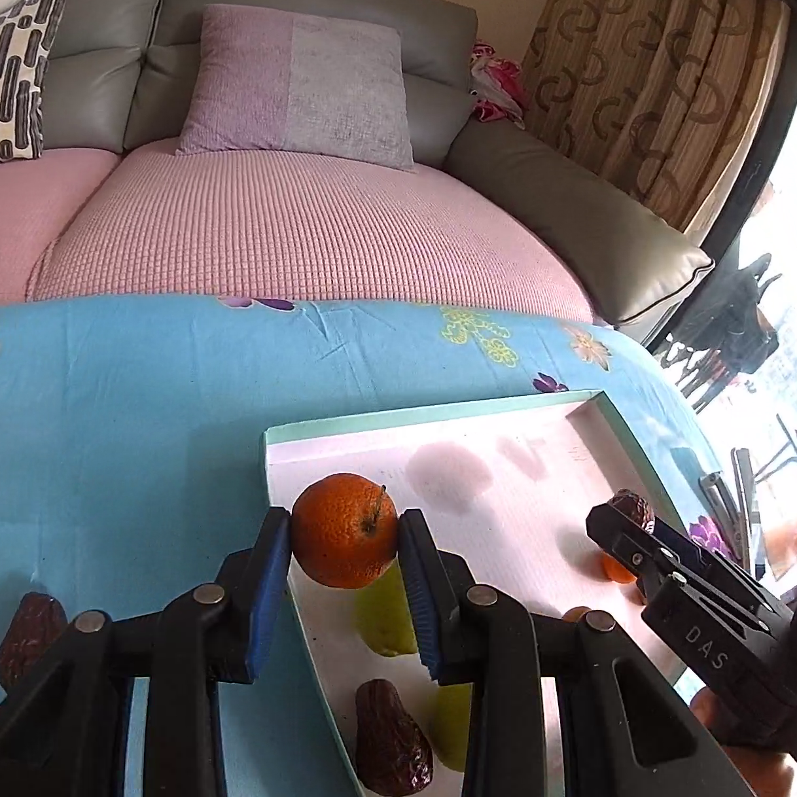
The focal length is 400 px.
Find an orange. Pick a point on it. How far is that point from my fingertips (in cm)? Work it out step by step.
Where the fingertips would meet: pixel (339, 517), depth ≈ 13.1 cm
Orange: pixel (345, 519), depth ≈ 10.9 cm
Ahead = object depth - fingertip depth = 10.9 - 13.1 = -2.2 cm
Right of the fingertips ≈ 0.2 cm
Down from the fingertips ≈ -0.5 cm
Straight-line distance = √(ahead² + right² + down²) = √((-2.2)² + 0.2² + (-0.5)²) = 2.3 cm
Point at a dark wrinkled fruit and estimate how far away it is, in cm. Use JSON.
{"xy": [392, 750], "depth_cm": 10.9}
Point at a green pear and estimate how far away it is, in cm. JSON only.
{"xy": [382, 620], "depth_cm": 14.1}
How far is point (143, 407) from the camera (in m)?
0.207
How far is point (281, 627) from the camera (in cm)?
15.8
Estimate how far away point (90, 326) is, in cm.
22.9
